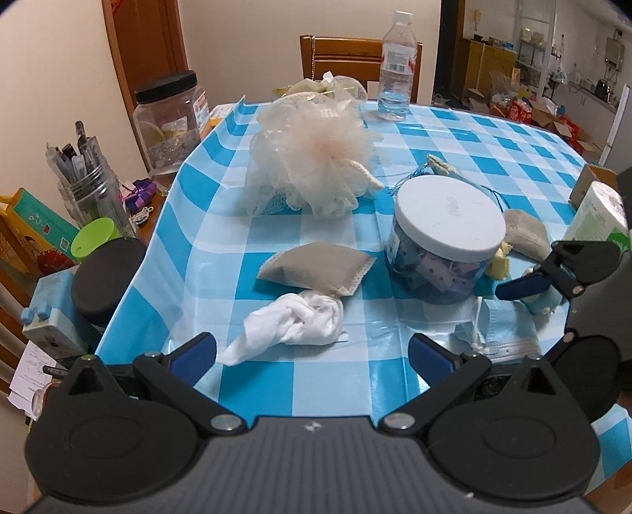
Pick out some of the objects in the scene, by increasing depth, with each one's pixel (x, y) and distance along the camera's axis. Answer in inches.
1. white-lidded plastic jar: [445, 232], 8.0 in
2. green round lid: [100, 231], 8.2 in
3. white crumpled cloth: [311, 317], 8.3 in
4. glass pen jar: [96, 195], 8.7 in
5. gray packet: [333, 270], 9.5 in
6. gray packet: [527, 236], 10.6 in
7. clear plastic bottle: [399, 45], 15.3 in
8. wooden chair: [360, 59], 30.6 in

